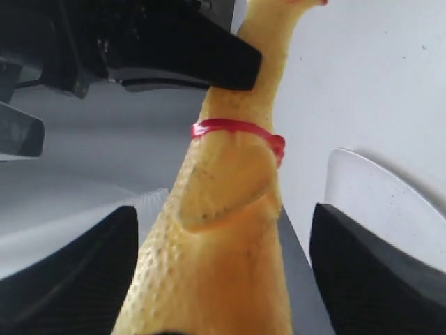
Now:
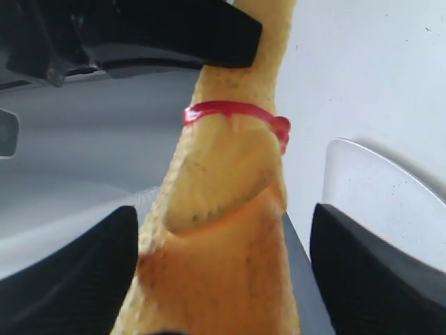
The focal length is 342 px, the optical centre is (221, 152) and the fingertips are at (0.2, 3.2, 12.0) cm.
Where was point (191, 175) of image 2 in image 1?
[201, 181]
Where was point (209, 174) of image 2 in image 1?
[216, 181]
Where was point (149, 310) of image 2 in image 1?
[165, 291]
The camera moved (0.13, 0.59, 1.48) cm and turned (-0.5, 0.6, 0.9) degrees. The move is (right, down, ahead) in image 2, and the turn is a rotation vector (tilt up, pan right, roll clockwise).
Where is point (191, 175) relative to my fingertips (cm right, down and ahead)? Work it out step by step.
Match in image 1: (201, 181)
Lens distortion: small
Corrected for the turn = (201, 181) rotated by (0.5, -0.6, -0.9) degrees = (198, 178)
Parallax in x = 198 - 191 = 7 px, too small to triangulate
Depth by eye ~ 11.3 cm
Right of the camera = (x - centre x) * depth / focal length = (191 - 221) * 11.3 / 342 = -1.0 cm
Down from the camera = (y - centre y) * depth / focal length = (175 - 152) * 11.3 / 342 = 0.8 cm
Offset = (right, down, depth) - fingertips = (-1.0, 0.8, 11.3) - (0.2, 3.2, 12.0) = (-1.2, -2.4, -0.7) cm
Would closing now pinch that exact spot? no
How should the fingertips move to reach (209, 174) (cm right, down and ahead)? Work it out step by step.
Match in image 1: (216, 181)
Lens distortion: small
Corrected for the turn = (216, 181) rotated by (0.5, -0.6, -0.9) degrees = (213, 178)
Parallax in x = 213 - 209 = 4 px, too small to triangulate
Depth by eye ~ 11.3 cm
Right of the camera = (x - centre x) * depth / focal length = (209 - 221) * 11.3 / 342 = -0.4 cm
Down from the camera = (y - centre y) * depth / focal length = (174 - 152) * 11.3 / 342 = 0.7 cm
Offset = (right, down, depth) - fingertips = (-0.4, 0.7, 11.3) - (0.2, 3.2, 12.0) = (-0.6, -2.5, -0.7) cm
Would closing now pinch that exact spot? no
